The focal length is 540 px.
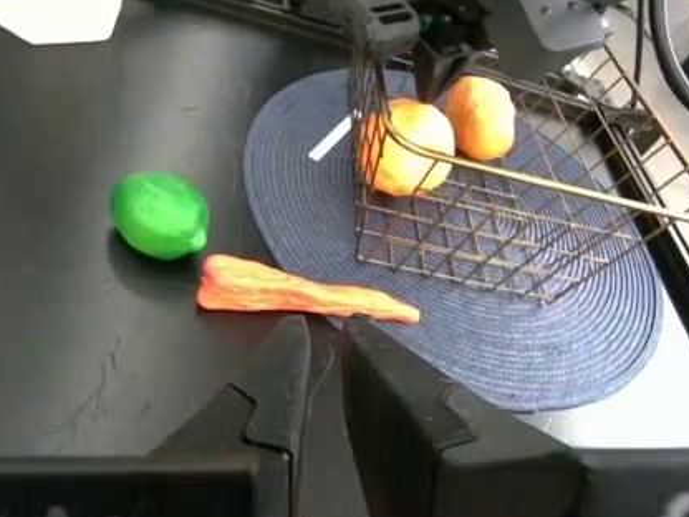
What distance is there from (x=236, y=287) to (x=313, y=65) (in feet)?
1.005

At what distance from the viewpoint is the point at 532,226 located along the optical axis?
0.483 meters

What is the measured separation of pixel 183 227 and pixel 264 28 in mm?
327

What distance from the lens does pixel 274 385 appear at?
7.4cm

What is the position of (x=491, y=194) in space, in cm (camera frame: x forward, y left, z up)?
(49.4, -12.8, 5.7)

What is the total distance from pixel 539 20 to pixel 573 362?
0.752 feet

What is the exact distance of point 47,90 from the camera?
1.272 ft

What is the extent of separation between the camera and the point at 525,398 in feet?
1.188

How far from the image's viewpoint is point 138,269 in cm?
31.8

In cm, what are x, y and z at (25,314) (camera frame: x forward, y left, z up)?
(27.5, 17.4, -3.0)

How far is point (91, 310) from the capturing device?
290 mm

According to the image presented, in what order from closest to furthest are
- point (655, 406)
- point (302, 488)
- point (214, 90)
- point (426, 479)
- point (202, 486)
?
point (202, 486)
point (426, 479)
point (302, 488)
point (655, 406)
point (214, 90)

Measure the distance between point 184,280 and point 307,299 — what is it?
0.077 meters

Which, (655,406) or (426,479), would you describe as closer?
(426,479)

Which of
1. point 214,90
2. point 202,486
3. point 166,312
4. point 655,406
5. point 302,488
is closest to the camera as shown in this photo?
point 202,486

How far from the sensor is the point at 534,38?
1.009ft

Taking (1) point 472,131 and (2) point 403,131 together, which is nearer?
(2) point 403,131

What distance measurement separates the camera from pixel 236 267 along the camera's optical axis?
319mm

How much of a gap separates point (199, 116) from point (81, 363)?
235mm

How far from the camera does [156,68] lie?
1.473ft

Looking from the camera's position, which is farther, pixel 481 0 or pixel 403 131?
pixel 403 131

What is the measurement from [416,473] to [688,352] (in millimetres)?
463

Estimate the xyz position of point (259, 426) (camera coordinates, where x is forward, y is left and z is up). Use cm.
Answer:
(6.3, 1.0, -2.0)
